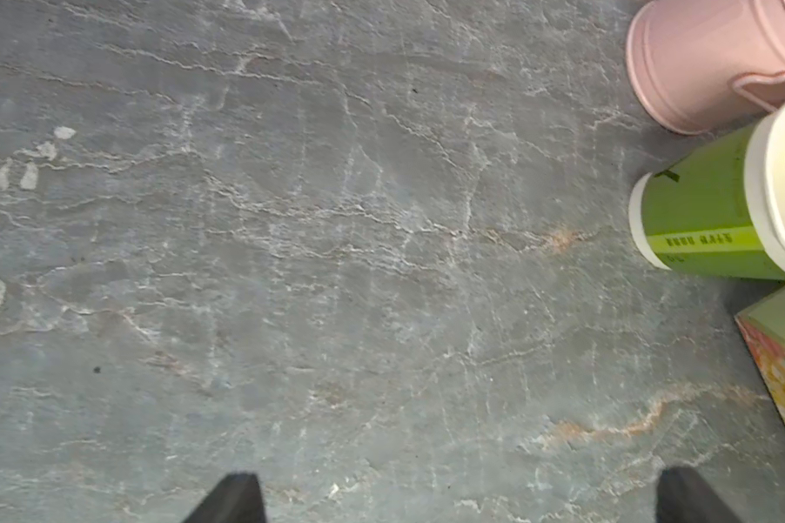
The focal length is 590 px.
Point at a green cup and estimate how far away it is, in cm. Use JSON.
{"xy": [773, 205], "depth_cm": 26.6}
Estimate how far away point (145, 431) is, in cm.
24.7
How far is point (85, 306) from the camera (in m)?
0.247
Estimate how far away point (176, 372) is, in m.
0.256
